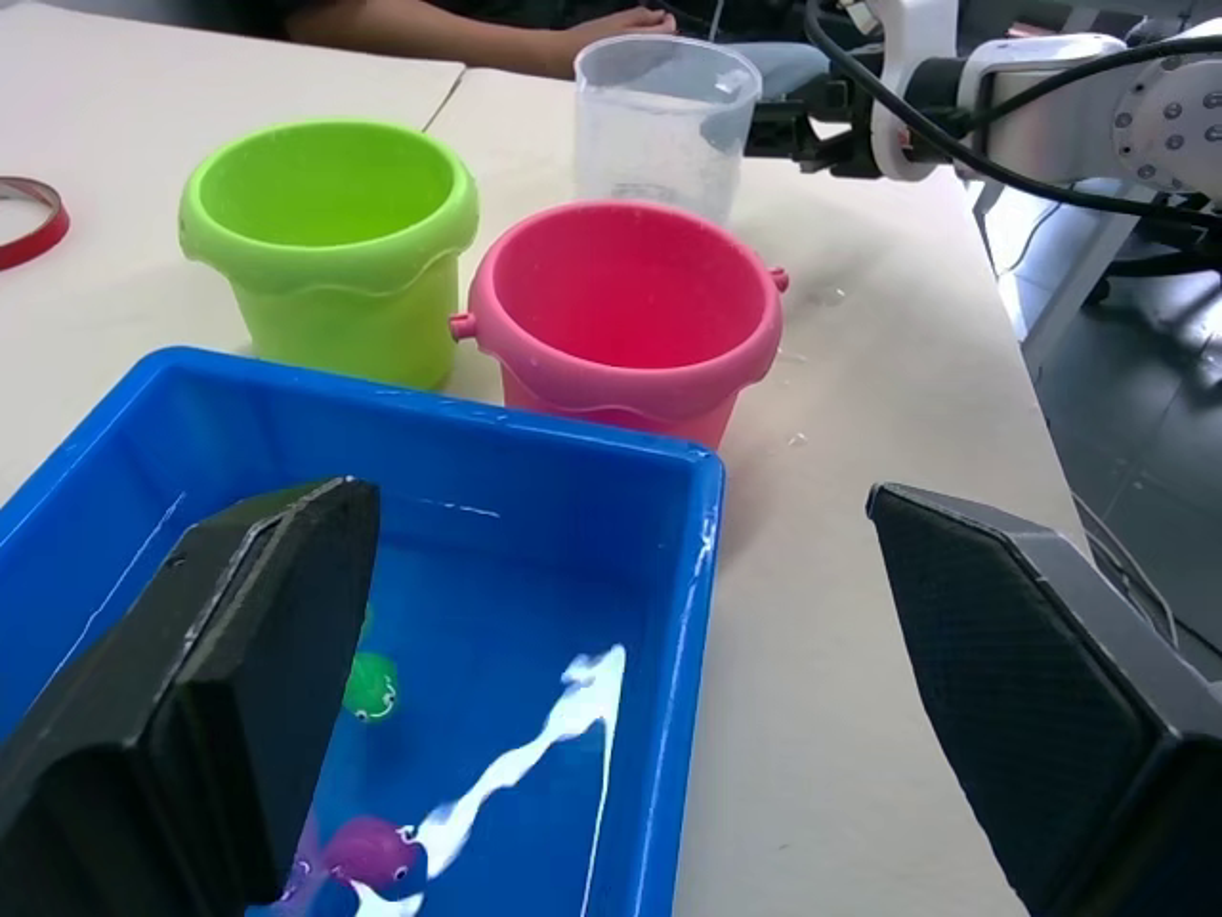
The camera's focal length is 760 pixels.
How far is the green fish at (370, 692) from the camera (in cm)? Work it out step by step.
True size ≈ 1.9 cm
Endpoints: (364, 720), (381, 654)
Size in pixels = √((381 − 364)² + (720 − 654)²) = 68 px
Depth = focal length × true size / size in pixels = 760 × 1.9 / 68 = 21.2 cm
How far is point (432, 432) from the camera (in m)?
0.236
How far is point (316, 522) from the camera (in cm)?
7.5
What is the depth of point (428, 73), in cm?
58.7
